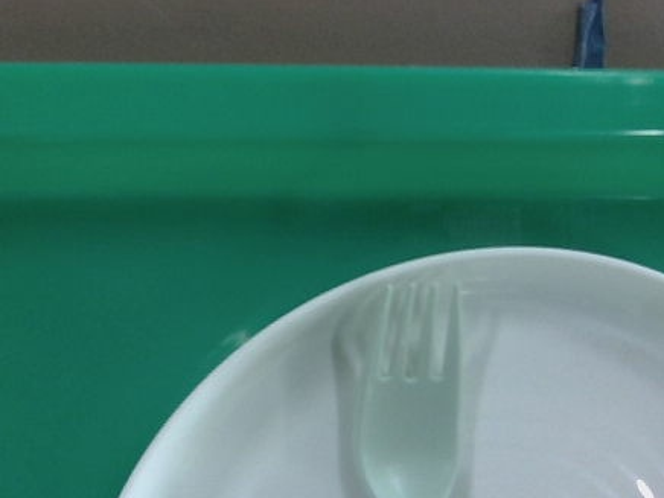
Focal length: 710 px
What distance is the spot at pixel (52, 172) from the camera at? roughly 6.0 in
Checking: how far is the spot at pixel (168, 466) from my camera right now? roughly 6.2 in
Depth reading at the spot at pixel (166, 436)? roughly 6.2 in
How far from the camera would you say the spot at pixel (582, 297) is? roughly 6.4 in
Work out how far the spot at pixel (119, 276) is from the camera's viewpoint. roughly 6.5 in
Is the spot at pixel (372, 337) in excess of 8 in from the lens? Write 1 for yes and 0 for no. 0
Camera-to-spot at pixel (396, 249) range? roughly 6.7 in
